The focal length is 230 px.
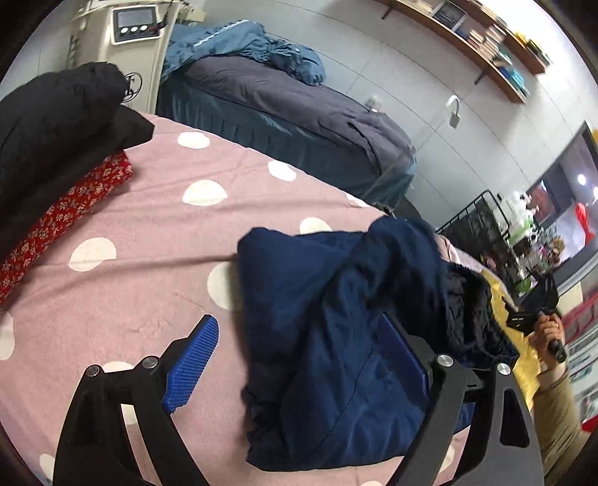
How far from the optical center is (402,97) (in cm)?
111.2

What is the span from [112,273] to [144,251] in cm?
5.6

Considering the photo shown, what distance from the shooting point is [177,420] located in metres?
0.17

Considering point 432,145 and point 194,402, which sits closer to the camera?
point 194,402

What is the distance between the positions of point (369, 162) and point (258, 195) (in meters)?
0.59

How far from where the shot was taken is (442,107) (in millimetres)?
1007

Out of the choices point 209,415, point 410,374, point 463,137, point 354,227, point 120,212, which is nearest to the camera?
point 410,374

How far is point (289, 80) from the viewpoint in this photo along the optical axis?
0.99 metres

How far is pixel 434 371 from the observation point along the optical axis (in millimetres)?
66

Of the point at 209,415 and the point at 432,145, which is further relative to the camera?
the point at 432,145

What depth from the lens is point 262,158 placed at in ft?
1.58

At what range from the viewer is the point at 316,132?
82.5 cm

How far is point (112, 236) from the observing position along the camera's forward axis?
0.25m

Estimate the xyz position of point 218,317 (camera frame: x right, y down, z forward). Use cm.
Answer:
(-9.4, 7.8, 26.2)

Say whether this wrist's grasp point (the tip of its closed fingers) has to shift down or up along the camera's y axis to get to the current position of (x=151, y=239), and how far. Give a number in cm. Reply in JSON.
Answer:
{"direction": "up", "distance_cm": 5.3}

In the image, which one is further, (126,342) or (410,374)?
(126,342)

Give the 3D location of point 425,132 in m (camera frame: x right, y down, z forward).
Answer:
(0.833, -0.775, 1.178)

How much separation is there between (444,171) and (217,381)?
164.8 centimetres

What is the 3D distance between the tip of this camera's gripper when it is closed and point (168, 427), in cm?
9.5

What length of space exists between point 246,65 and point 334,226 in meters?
1.13

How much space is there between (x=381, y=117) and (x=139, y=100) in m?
1.15

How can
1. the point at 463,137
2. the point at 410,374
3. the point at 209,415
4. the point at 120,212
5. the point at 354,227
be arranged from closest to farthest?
the point at 410,374
the point at 209,415
the point at 120,212
the point at 354,227
the point at 463,137

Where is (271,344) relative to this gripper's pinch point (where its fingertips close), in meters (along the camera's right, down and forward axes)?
(-0.025, 0.060, 0.096)

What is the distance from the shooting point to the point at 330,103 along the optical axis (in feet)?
2.94

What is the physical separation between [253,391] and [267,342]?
62 millimetres

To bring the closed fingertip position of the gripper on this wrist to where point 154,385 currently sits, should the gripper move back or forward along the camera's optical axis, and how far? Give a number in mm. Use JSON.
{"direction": "back", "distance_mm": 72}

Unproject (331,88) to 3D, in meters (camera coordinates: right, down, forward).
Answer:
(0.247, -1.137, 1.293)
